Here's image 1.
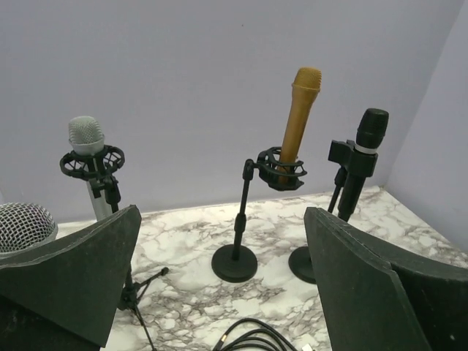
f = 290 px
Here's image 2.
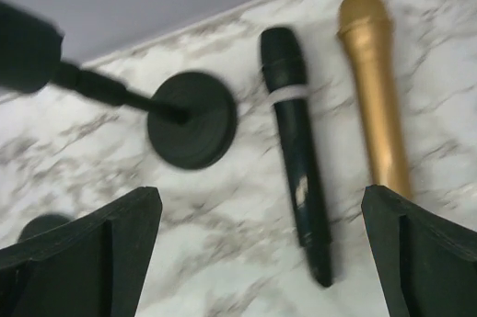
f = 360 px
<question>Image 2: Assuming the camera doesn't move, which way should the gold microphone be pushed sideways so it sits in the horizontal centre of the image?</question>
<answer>left</answer>
